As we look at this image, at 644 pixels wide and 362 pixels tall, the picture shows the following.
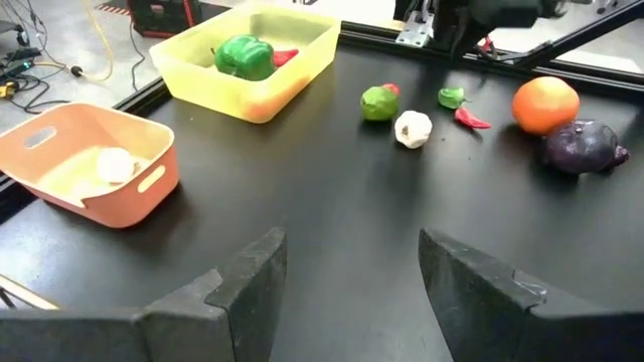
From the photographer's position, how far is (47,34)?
8.441 ft

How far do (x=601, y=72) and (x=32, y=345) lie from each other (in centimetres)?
74.5

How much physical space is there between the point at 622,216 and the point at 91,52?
3070mm

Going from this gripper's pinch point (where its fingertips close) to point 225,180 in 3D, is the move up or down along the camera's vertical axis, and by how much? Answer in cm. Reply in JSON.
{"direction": "up", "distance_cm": 2.3}

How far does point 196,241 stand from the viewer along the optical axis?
30.5 centimetres

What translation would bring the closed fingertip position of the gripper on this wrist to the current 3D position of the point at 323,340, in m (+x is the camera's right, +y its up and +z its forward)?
(-0.011, -0.100, 0.138)

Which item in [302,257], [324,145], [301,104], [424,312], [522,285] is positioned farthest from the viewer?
[301,104]

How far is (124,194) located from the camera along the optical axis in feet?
0.91

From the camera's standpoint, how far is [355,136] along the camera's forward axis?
1.391ft

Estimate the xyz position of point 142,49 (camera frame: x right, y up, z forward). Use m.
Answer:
(-1.391, 1.025, 2.461)

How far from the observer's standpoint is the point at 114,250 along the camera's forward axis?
0.968 ft

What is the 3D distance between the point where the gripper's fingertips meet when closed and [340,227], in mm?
214

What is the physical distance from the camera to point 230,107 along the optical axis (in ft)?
1.42

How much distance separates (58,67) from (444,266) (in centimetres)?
294.2

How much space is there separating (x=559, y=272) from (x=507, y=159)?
0.16m

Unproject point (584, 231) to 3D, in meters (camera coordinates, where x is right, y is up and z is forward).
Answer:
(0.264, -0.049, 0.328)

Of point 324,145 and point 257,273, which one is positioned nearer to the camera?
point 257,273

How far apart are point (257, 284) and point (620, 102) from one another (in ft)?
2.18

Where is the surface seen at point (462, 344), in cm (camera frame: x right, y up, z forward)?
(3.3, -3.9, 7.9)

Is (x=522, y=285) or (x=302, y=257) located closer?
(x=522, y=285)

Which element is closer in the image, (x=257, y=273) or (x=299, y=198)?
(x=257, y=273)

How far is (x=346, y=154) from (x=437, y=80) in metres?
0.25

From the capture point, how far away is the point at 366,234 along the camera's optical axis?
31.7 cm

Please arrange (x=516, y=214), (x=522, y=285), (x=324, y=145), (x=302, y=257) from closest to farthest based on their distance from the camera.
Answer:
(x=522, y=285), (x=302, y=257), (x=516, y=214), (x=324, y=145)

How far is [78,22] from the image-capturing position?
2.75 m

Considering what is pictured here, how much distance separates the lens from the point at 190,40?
1.616 ft

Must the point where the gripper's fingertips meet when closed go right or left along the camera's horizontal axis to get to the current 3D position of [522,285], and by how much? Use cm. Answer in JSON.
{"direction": "right", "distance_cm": 3.0}
